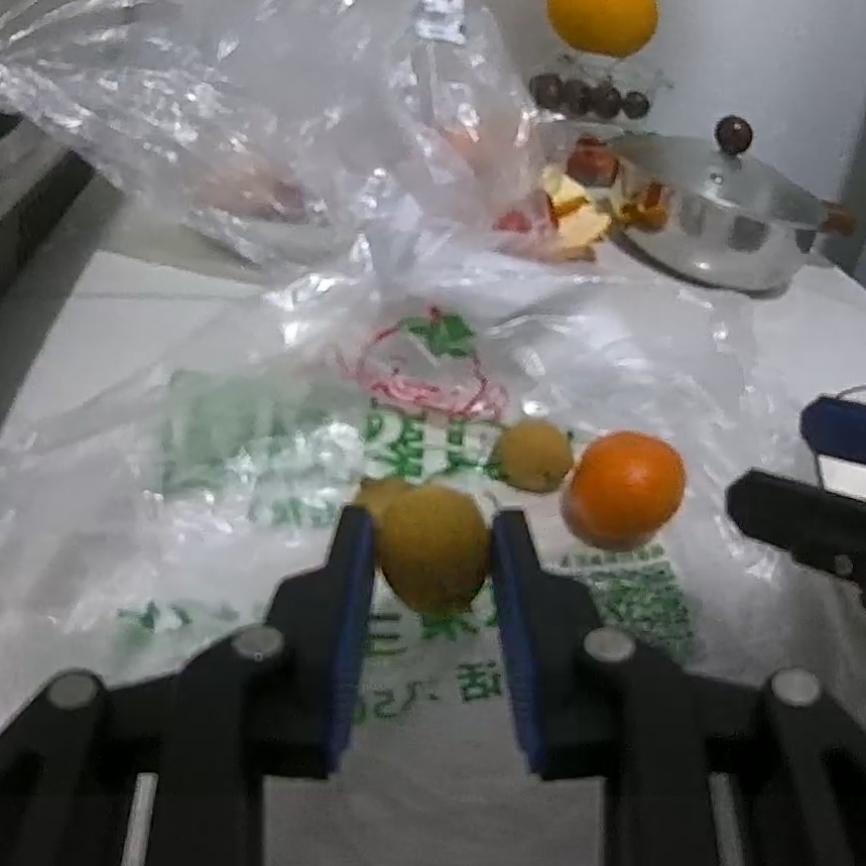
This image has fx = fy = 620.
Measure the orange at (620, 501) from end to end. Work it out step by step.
Physical size ≈ 4.0 cm
Endpoints: (600, 546), (650, 436)
Size in pixels = √((650 - 600)² + (546 - 436)²) = 121 px
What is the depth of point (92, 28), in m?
0.305
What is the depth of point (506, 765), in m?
0.138
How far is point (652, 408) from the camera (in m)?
0.234
